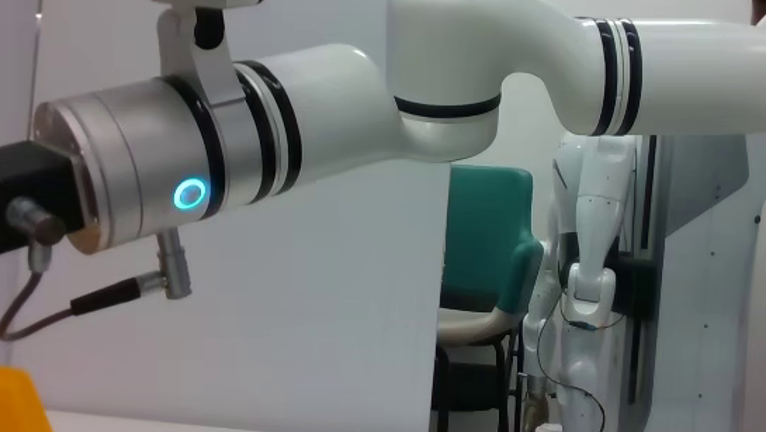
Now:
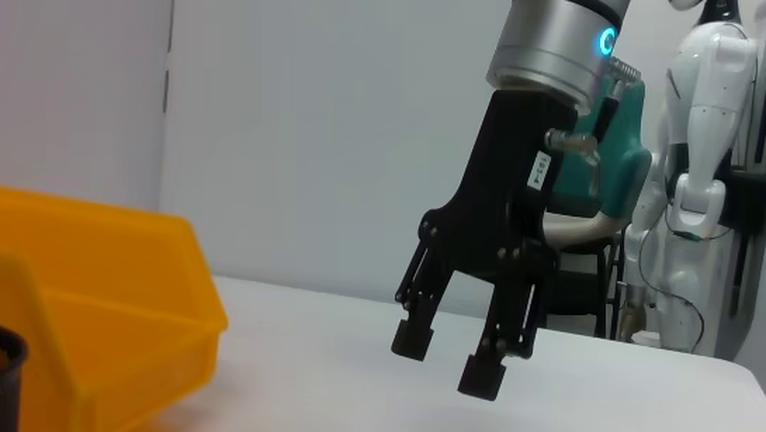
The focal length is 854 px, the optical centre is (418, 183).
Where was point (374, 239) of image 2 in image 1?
[257, 362]
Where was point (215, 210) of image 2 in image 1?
[79, 339]
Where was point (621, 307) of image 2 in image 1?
[524, 399]
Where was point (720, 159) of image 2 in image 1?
[608, 247]
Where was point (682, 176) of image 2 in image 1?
[573, 265]
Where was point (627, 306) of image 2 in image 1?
[529, 397]
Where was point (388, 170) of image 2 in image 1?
[270, 287]
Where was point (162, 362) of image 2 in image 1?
out of view
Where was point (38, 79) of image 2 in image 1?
out of view
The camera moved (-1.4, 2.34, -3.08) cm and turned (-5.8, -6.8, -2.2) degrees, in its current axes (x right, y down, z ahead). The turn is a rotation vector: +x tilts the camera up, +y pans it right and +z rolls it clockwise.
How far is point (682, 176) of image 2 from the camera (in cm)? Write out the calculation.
Match in image 1: (573, 265)
Lens distortion: small
Corrected for the turn = (573, 265) rotated by (5.8, 6.8, 2.2) degrees = (678, 187)
Disparity in y = 187 - 176 = 11 px
Pixels from centre = 187 - 183 = 4 px
Depth = (focal length × move down - pixels from centre × move ahead) / disparity = (854 × 2.34 - 4 × (-3.08)) / 11 = (1998.36 - (-12.32)) / 11 = 2010.68 / 11 = 182.8 cm
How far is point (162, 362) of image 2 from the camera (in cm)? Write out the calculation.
Match in image 1: out of view, so can't triangulate
Depth by eye ≈ 46.0 cm
